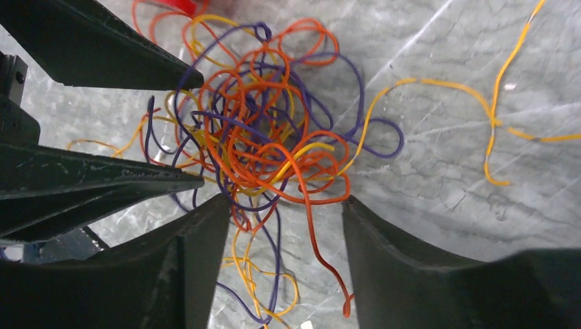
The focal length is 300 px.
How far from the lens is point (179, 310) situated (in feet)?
0.276

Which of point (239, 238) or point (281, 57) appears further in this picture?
point (239, 238)

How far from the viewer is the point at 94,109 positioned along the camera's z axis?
294 millimetres

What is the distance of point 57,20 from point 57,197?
0.239 feet

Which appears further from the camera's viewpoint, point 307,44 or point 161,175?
point 307,44

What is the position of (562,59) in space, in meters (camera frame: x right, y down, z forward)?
(0.114, -0.044, 0.125)

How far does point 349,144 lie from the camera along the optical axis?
0.173 m

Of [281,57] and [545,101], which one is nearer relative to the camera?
[545,101]

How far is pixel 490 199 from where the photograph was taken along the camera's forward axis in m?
0.142

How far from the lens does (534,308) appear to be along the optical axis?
0.032m

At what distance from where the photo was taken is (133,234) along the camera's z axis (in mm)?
282

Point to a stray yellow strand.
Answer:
(493, 123)

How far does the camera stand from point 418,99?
0.153m

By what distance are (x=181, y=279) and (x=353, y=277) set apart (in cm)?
6.5

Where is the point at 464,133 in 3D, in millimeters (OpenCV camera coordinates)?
(83, -14, 145)

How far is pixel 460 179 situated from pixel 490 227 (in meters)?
0.026

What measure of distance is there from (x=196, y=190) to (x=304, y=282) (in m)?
0.109

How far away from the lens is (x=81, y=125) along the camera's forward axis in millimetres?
308
